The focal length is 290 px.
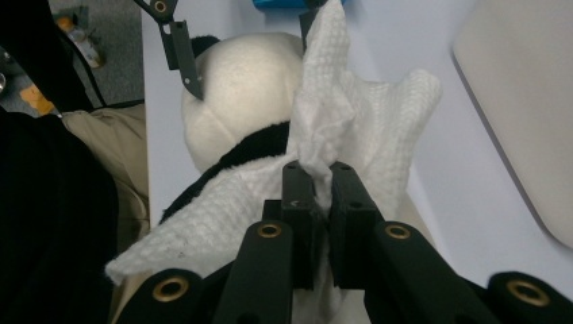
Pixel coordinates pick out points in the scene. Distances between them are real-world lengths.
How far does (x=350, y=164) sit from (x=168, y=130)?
8.35 inches

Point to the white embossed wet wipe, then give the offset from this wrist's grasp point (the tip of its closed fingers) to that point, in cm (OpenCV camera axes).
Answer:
[352, 128], offset (1.9, -2.1, 1.3)

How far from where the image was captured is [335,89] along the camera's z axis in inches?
5.05

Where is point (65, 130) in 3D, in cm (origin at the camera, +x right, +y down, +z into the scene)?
(-28.0, -4.0, 37.0)

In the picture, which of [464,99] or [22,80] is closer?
[464,99]

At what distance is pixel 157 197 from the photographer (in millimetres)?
256

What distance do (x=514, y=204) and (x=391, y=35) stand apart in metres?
0.214

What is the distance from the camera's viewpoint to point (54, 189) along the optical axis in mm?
304

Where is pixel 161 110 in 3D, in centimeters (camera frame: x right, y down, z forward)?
(-12.5, -5.2, 29.2)

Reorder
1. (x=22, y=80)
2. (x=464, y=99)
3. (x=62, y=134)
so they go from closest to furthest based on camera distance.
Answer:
(x=464, y=99)
(x=62, y=134)
(x=22, y=80)

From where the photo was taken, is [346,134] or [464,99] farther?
[464,99]

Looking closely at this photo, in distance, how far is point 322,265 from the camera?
0.088 metres

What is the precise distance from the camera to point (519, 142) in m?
0.248

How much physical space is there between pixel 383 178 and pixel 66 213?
1.054 feet

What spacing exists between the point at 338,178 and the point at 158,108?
25.4cm

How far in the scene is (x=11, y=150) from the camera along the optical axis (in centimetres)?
29.5

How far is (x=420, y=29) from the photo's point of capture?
33.9cm

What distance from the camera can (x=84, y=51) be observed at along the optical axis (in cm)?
108.4
